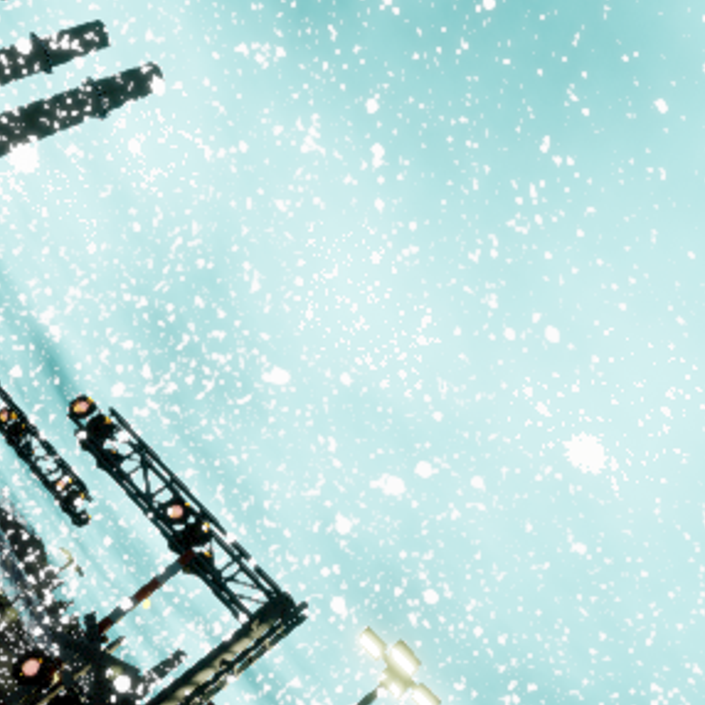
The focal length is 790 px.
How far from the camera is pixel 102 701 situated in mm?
15236

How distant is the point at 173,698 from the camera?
16.7 m

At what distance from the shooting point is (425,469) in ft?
23.6

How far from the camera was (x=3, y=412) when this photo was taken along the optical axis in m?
31.4
